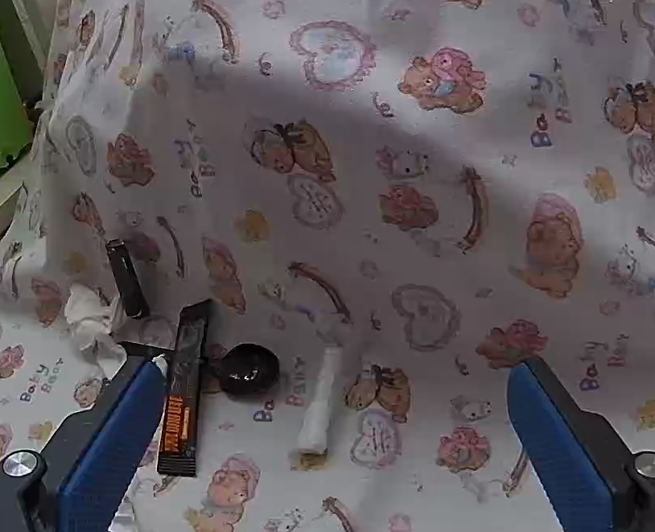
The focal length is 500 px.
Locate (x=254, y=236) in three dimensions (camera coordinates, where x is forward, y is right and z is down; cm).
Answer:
(22.6, -3.4, -1.4)

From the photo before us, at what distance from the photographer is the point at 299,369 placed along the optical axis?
0.252m

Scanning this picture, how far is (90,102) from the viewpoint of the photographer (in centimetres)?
24.1

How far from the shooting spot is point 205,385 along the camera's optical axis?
258 millimetres

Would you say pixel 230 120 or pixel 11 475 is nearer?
pixel 11 475

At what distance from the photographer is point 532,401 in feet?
0.317

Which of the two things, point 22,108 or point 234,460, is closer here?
point 234,460

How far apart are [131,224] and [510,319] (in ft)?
0.677

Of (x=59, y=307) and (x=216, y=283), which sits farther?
(x=59, y=307)

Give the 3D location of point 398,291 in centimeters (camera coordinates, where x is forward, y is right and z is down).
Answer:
(22.6, 3.3, 1.2)

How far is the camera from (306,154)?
19.1 cm

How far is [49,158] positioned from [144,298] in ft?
0.365

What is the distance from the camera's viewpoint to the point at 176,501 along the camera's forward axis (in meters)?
0.211

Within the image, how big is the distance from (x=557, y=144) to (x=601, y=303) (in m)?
0.068

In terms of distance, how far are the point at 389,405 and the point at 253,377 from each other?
0.070m

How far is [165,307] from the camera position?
28.8cm

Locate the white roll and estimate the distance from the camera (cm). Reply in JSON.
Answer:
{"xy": [318, 422], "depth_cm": 21.9}

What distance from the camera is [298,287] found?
0.760ft
